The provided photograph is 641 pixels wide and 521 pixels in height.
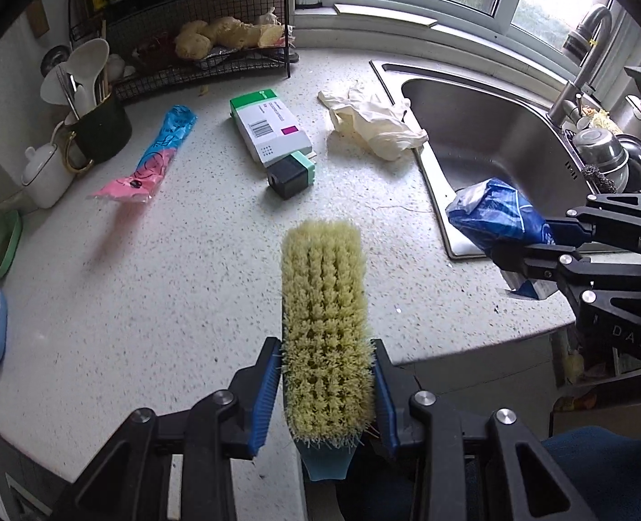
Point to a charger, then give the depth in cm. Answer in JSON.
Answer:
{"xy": [292, 177], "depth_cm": 24.9}

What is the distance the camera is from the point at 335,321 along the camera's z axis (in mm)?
102

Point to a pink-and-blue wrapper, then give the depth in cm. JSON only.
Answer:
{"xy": [154, 162], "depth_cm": 27.0}

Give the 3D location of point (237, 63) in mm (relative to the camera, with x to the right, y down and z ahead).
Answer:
(-133, -318, 350)

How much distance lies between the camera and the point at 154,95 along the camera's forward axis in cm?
36.8

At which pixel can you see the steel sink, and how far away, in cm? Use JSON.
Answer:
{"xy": [490, 135], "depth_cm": 53.3}

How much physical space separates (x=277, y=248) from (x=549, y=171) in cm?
64.3

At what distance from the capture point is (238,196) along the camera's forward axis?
0.885 feet

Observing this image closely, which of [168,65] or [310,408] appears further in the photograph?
[168,65]

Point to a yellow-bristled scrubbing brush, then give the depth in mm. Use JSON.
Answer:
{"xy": [325, 312], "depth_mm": 104}

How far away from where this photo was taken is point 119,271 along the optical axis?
0.754ft

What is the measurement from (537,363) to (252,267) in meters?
1.381

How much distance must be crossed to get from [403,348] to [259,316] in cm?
12.1

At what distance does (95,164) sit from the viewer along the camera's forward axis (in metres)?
0.296

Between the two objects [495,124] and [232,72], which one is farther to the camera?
[495,124]

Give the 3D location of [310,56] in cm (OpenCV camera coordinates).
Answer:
(-2.0, -38.8, 42.3)

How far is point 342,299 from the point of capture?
0.346 ft

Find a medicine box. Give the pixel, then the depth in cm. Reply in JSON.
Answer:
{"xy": [271, 129], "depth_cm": 28.0}

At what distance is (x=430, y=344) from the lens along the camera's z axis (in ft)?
0.699

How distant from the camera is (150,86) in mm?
337

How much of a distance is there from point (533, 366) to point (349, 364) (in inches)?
54.13

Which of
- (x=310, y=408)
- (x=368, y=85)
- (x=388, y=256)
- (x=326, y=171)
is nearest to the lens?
(x=310, y=408)

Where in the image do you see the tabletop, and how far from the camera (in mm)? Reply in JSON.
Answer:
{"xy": [135, 285], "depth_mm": 225}
